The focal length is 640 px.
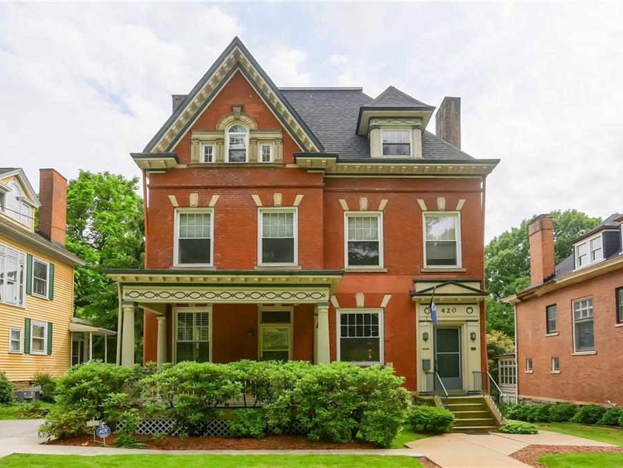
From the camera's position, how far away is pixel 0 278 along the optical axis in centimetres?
2608

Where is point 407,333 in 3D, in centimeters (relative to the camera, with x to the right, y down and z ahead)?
(304, 316, 2041)

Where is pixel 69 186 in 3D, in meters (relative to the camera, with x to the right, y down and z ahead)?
(-16.30, -3.16, 43.08)

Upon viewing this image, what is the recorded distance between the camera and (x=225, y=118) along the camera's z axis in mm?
20639

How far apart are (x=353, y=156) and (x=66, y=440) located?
40.6 feet

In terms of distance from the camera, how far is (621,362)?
2226cm

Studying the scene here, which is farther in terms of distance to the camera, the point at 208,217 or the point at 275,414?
the point at 208,217

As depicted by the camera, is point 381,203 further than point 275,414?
Yes

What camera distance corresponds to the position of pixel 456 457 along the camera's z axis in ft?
42.7

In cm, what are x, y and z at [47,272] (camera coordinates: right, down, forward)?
(-1284, 188, 3109)

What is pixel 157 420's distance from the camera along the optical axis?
15.2 m

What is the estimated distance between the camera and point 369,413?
47.3 ft

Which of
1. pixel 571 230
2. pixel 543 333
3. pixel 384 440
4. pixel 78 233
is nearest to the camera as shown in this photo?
pixel 384 440

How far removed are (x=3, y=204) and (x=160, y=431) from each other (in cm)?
1716

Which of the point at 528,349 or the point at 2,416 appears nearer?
the point at 2,416

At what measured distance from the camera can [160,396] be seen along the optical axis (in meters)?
15.4

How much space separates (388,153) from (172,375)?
1071 centimetres

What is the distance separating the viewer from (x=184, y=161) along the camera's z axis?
2050 centimetres

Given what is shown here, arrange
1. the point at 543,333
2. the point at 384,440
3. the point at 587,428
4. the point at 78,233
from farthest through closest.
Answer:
the point at 78,233, the point at 543,333, the point at 587,428, the point at 384,440

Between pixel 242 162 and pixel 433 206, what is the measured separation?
641 centimetres

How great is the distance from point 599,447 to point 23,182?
2578 cm

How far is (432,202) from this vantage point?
21.2 m

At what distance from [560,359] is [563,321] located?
5.50 feet
